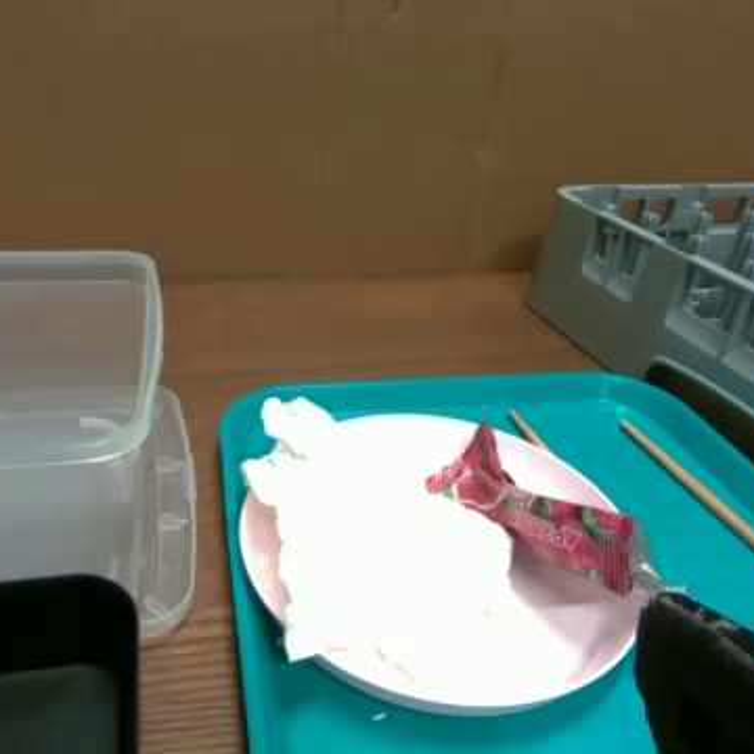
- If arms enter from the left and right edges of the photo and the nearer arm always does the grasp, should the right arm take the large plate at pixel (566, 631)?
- yes
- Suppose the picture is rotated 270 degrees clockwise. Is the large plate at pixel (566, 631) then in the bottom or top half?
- top
